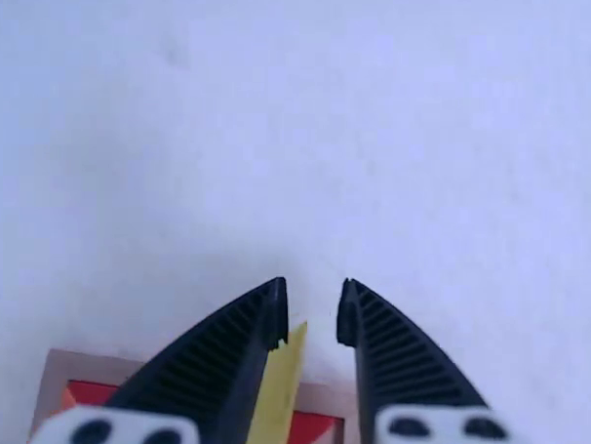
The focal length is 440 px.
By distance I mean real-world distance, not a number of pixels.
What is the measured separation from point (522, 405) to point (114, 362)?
0.468ft

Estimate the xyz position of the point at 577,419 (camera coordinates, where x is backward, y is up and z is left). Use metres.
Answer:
(-0.142, -0.065, -0.093)

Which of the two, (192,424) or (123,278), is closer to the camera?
(192,424)

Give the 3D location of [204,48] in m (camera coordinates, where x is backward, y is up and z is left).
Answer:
(-0.192, 0.075, 0.039)

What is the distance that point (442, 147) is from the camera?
16.7cm

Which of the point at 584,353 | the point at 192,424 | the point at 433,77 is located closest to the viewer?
the point at 192,424

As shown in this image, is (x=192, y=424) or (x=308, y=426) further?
(x=308, y=426)

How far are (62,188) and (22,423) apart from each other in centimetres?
9.3

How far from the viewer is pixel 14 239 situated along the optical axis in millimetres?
186

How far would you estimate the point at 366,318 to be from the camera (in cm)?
11.0

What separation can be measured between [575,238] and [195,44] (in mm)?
169

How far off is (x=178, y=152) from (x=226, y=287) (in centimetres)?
6.0

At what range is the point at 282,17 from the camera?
18.9 centimetres

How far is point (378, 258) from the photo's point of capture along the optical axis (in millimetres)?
162

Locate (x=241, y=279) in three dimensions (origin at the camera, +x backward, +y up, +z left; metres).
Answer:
(-0.169, -0.022, 0.021)

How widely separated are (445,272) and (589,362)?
0.179ft

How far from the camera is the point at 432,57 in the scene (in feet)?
0.573

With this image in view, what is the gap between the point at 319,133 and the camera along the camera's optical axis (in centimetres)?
17.5

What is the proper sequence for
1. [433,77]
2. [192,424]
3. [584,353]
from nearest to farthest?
[192,424] → [584,353] → [433,77]

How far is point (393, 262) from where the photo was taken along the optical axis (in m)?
0.161

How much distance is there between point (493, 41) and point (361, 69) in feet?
0.173

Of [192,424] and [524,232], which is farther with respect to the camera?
[524,232]

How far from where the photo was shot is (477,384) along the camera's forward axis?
0.488 feet
